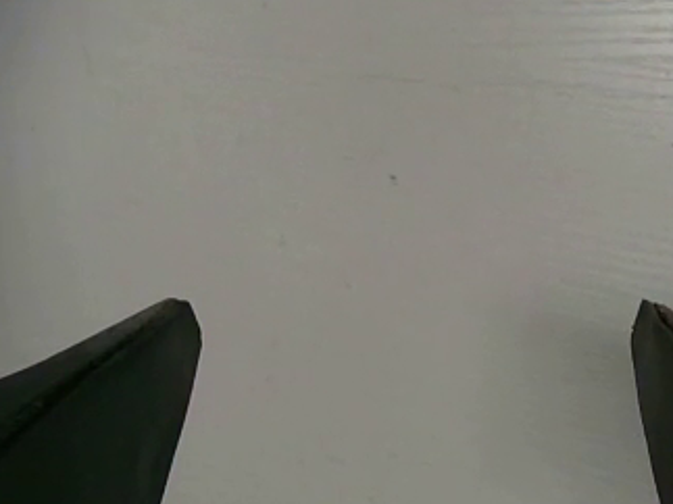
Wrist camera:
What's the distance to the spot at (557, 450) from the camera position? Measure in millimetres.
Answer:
304 mm
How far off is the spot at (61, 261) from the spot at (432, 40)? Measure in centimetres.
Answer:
27.8 cm
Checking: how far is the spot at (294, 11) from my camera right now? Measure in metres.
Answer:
0.360 m
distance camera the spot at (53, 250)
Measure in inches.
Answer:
19.7 in
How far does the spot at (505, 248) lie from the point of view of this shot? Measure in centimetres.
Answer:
30.8 cm
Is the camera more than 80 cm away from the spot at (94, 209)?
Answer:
no
